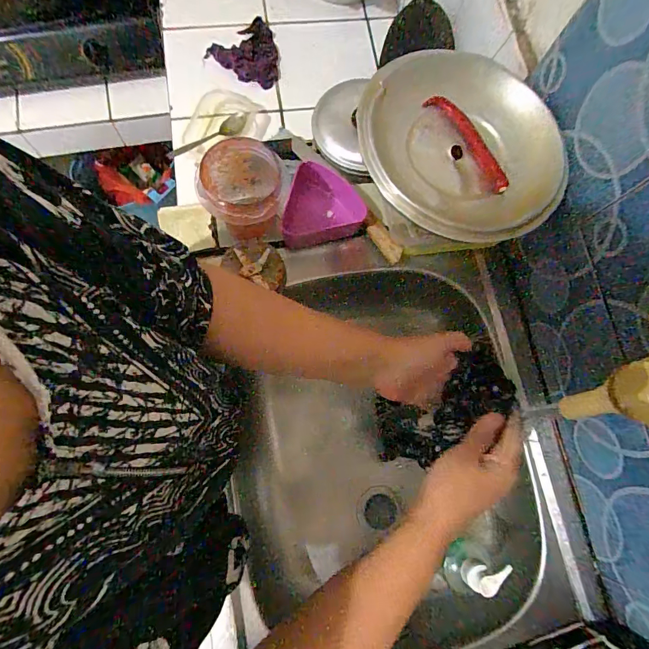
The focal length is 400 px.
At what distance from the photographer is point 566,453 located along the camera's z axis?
0.507m

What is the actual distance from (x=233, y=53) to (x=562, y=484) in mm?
897

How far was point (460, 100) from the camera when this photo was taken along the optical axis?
0.442 metres

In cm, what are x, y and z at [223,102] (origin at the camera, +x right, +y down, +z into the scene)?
(-17.9, -39.4, 70.2)

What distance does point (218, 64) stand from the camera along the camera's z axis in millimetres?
748

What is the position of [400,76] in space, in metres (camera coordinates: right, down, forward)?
(0.083, -0.271, 0.434)

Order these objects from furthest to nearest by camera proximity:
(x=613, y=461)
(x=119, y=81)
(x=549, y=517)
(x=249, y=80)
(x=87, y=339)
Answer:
(x=119, y=81)
(x=249, y=80)
(x=549, y=517)
(x=613, y=461)
(x=87, y=339)

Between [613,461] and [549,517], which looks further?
[549,517]

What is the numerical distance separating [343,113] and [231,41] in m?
0.325

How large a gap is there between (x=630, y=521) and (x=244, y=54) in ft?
3.043

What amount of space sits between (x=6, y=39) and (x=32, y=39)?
0.158 ft

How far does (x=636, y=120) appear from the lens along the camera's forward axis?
0.362 m

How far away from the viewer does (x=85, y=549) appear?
0.189 metres

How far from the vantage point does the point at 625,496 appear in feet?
1.415

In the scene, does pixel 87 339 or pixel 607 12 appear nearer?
pixel 87 339

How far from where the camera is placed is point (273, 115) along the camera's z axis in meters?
0.731

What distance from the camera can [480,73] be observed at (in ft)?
1.435

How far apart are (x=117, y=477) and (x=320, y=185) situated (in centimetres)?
43.4

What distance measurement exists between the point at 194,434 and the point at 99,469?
0.078 metres

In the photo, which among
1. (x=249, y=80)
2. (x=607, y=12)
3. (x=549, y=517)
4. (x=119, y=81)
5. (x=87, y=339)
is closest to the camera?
(x=87, y=339)

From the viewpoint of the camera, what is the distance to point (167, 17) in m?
0.776

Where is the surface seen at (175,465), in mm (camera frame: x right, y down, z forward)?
(-98, 93, 261)

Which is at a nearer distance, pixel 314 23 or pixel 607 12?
pixel 607 12
